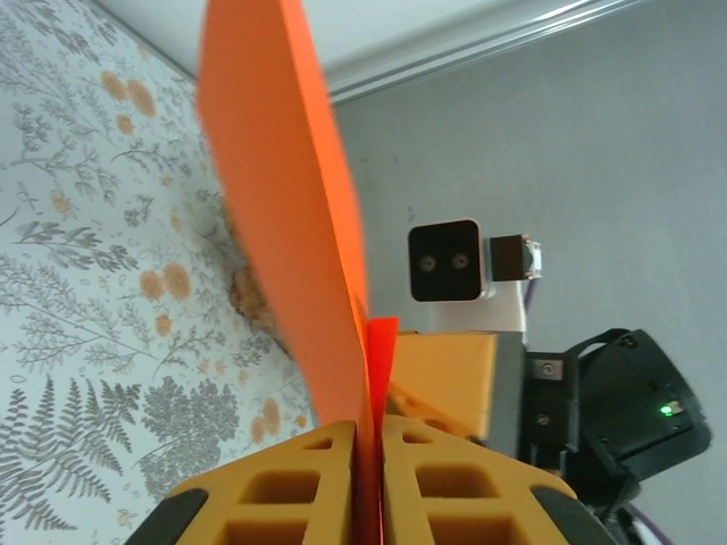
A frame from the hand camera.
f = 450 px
Checking: how far is the surface at [63, 287] from my camera right now?

Around 326 mm.

How much distance separates the camera from the surface at [83, 355]?

Around 328 mm.

How far does the surface at [452, 432] lie from the point of view of this shot?

Around 136 mm.

Which is further off, the surface at [541, 489] or the surface at [185, 156]?

The surface at [185, 156].

